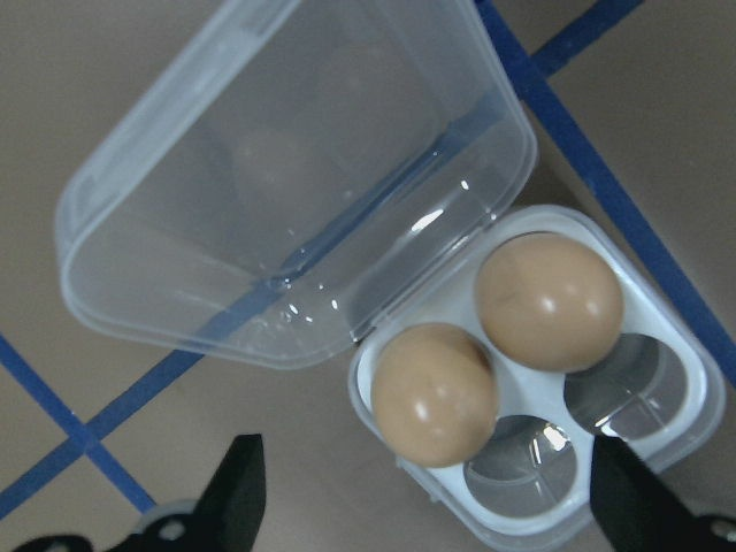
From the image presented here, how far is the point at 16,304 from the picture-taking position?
22.5 centimetres

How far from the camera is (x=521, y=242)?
16.5 centimetres

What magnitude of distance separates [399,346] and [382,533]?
110mm

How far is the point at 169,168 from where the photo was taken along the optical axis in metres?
0.205

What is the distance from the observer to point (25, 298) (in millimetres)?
224

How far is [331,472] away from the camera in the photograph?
0.232 metres

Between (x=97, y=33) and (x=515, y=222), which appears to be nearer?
(x=515, y=222)

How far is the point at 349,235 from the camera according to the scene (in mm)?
206

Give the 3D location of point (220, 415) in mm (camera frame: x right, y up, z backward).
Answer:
(-66, -60, -230)

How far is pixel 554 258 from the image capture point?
0.155 m

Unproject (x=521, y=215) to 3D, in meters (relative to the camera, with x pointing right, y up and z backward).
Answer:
(0.049, 0.020, -0.174)

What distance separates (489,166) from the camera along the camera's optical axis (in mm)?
196

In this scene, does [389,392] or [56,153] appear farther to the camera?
[56,153]

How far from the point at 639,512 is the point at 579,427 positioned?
0.262ft

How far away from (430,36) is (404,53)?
0.011m

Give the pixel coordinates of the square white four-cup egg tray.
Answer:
(541, 380)

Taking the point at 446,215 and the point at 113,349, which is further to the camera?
the point at 113,349

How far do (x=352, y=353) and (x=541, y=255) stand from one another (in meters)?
0.093
